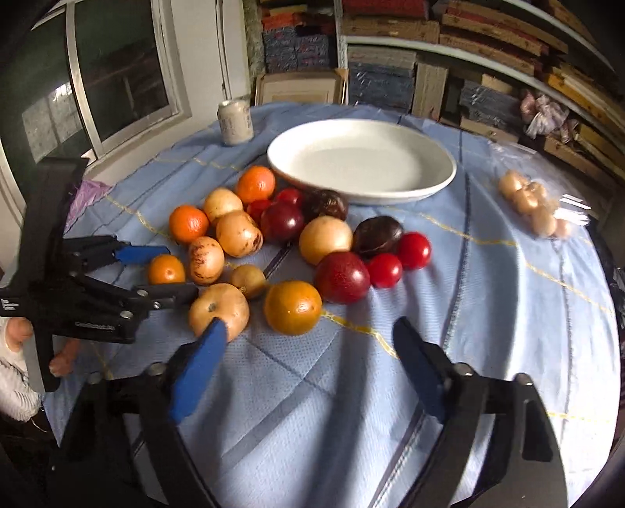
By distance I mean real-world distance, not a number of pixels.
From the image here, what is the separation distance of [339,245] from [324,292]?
4.4cm

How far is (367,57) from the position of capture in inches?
38.60

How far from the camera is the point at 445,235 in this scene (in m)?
0.22

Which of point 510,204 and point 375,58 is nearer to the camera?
point 510,204

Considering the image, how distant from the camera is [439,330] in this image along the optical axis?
0.16 meters

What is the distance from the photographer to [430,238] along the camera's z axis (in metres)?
0.22

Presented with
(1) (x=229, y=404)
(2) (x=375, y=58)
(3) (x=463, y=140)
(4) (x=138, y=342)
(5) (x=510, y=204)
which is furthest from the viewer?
(2) (x=375, y=58)

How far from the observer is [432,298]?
0.17 m

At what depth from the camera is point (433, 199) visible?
26.4 cm

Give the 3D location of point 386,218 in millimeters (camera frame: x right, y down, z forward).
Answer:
(66, -33, 195)

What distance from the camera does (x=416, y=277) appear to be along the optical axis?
189 mm

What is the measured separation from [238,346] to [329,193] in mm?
152

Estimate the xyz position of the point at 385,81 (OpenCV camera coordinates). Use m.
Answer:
(0.433, -0.993, 1.043)

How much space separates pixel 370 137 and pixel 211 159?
0.29m

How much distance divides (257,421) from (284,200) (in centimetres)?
18.3

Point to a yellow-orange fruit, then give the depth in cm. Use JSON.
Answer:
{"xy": [293, 307], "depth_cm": 14.5}

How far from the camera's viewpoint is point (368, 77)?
42.20 inches

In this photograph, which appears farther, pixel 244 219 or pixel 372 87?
pixel 372 87
